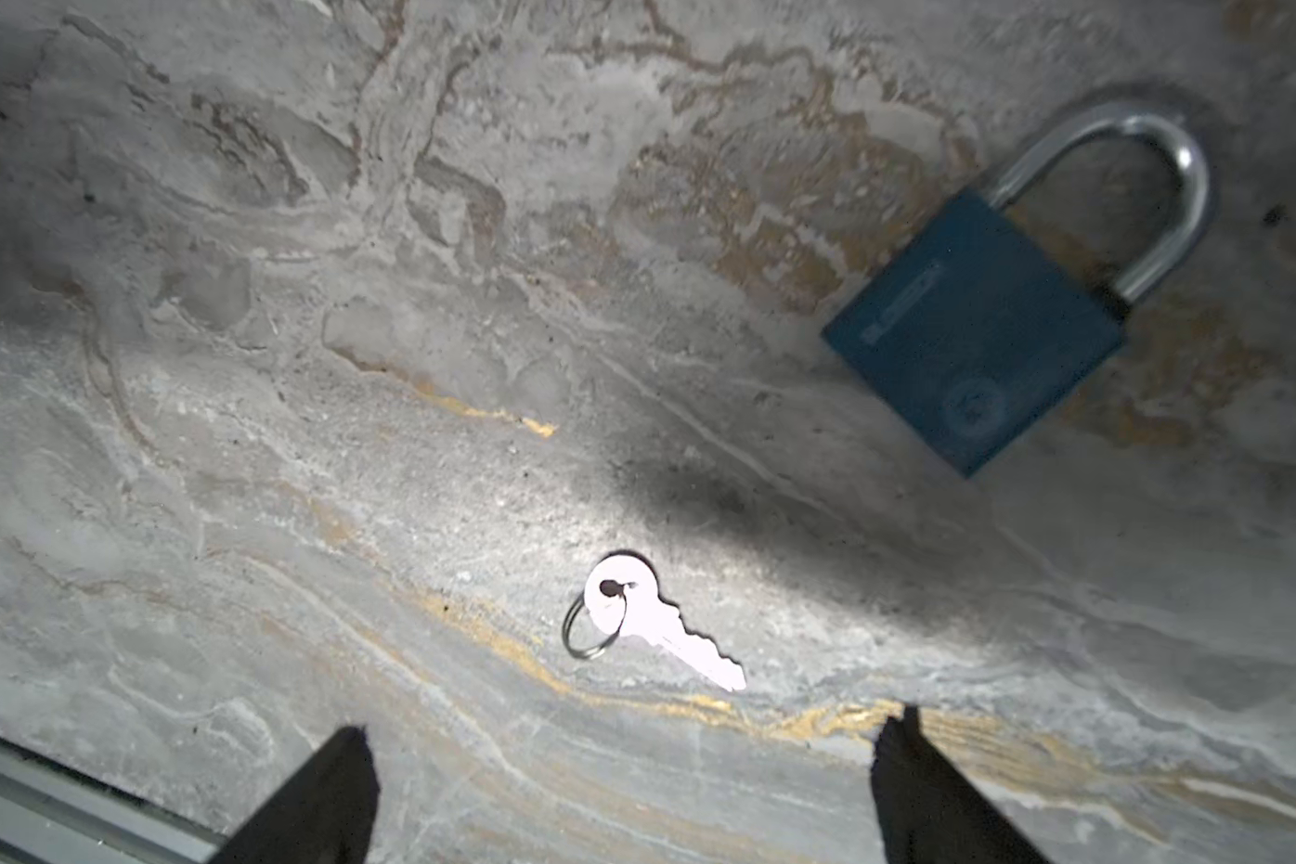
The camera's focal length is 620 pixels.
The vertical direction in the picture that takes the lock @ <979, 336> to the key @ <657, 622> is down.
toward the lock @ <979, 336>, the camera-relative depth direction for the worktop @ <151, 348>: closer
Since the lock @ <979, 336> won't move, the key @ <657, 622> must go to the right in the image to meet it.
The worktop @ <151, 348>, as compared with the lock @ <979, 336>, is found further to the left in the image.
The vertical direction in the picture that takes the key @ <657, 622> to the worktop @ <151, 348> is up.
